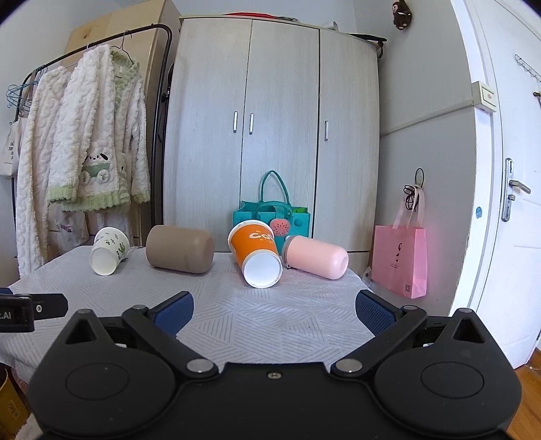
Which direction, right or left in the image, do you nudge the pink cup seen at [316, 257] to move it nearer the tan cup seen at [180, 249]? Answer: left
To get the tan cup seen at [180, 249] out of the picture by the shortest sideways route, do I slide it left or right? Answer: left
